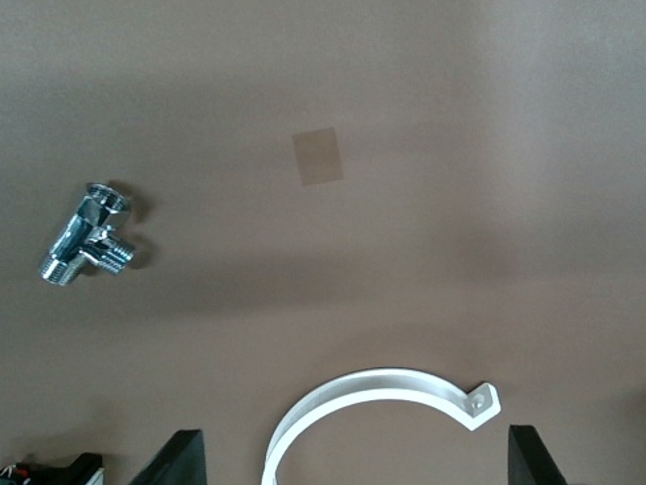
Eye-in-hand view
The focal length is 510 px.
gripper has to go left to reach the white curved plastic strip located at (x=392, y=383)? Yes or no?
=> no
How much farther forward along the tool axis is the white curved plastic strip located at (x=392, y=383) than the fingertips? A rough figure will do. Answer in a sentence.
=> In the pointing direction, the distance still to close between the jaws and the white curved plastic strip located at (x=392, y=383) is 160 millimeters.
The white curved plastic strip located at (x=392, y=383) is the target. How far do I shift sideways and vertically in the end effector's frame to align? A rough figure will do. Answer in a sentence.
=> The in-plane displacement from the gripper axis to the white curved plastic strip located at (x=392, y=383) amounts to 10 millimeters to the right and 42 millimeters down.
